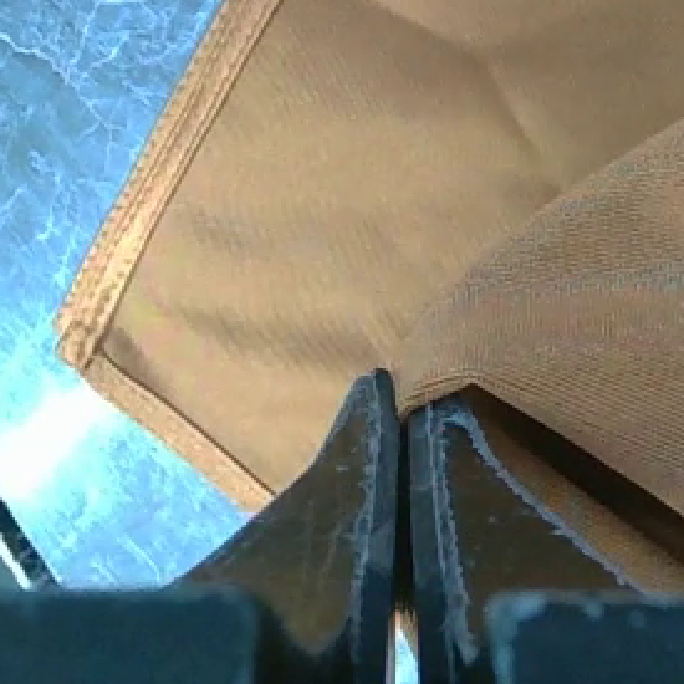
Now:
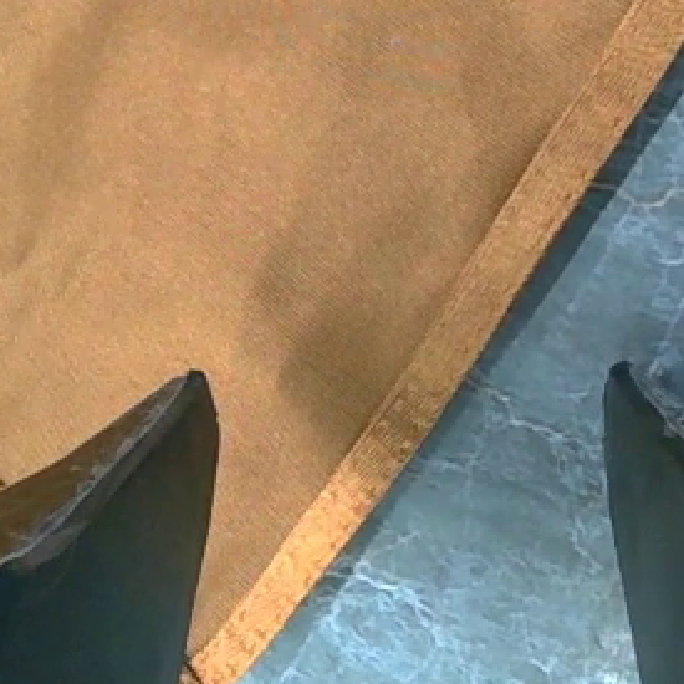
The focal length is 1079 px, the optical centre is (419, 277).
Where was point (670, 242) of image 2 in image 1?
out of view
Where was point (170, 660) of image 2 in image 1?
on the gripper
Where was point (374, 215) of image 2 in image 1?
out of view
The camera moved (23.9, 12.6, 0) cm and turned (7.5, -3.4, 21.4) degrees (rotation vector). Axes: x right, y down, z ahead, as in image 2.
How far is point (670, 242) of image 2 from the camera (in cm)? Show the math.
Same point in image 1: out of view, so can't triangulate
Depth by eye ~ 14.7 cm
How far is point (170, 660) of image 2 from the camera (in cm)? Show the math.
Same point in image 1: it moves with the camera, so can't triangulate
Depth by eye ~ 12.2 cm
